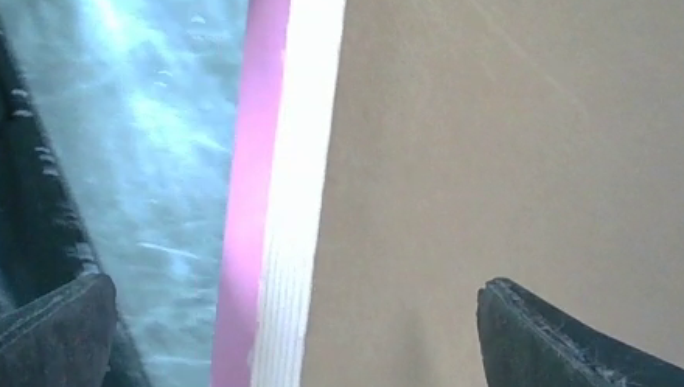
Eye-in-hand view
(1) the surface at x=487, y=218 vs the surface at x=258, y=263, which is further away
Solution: The surface at x=487, y=218
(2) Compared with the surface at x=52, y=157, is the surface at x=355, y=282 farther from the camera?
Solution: No
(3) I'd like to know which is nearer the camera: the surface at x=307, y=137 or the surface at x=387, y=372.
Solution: The surface at x=307, y=137
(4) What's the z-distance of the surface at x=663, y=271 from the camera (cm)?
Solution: 27.3 cm
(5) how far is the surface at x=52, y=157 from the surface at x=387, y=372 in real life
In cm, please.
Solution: 30.2 cm
